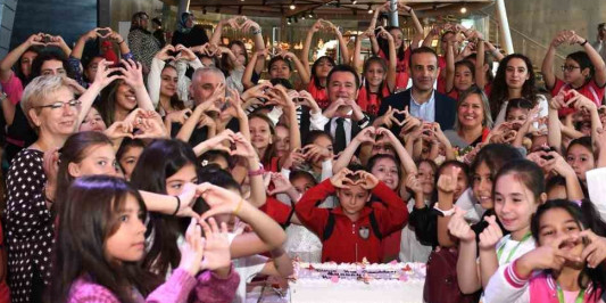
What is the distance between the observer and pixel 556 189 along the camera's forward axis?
3666 millimetres

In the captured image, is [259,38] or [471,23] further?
[471,23]

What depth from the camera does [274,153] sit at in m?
5.32

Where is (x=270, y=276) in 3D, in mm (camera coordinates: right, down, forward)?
(-154, 578, 3631)

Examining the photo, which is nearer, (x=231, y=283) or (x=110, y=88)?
(x=231, y=283)

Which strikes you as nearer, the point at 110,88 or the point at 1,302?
the point at 1,302

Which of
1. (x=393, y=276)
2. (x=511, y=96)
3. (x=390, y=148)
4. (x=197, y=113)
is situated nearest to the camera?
(x=393, y=276)

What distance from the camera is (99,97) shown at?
16.1 feet

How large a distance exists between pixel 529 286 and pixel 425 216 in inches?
43.6

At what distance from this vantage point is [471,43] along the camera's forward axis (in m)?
8.02

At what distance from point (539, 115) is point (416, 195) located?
161 centimetres

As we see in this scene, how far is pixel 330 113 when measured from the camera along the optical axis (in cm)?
569

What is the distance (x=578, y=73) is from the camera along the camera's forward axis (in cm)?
656

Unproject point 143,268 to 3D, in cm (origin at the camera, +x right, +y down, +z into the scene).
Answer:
(-52, 38, 252)

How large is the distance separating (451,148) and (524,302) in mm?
2286

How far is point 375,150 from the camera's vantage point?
5340 mm

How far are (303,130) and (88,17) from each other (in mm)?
7585

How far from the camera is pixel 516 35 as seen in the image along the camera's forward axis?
65.5 ft

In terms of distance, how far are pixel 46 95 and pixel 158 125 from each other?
0.55m

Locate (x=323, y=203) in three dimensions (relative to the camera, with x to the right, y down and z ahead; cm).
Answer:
(12, 31, 470)

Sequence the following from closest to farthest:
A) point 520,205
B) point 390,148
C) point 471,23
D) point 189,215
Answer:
point 189,215 < point 520,205 < point 390,148 < point 471,23

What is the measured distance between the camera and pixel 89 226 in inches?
87.2

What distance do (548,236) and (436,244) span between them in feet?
3.73
